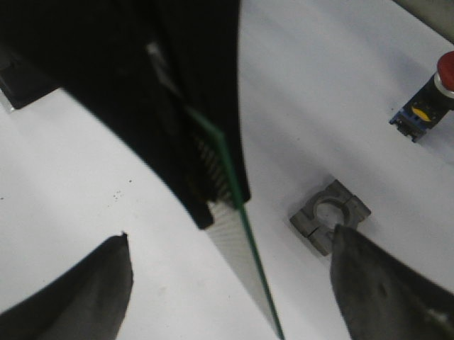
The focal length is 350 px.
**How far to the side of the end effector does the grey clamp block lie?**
3.3 in to the right

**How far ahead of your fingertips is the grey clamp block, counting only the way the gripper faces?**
About 5.8 in

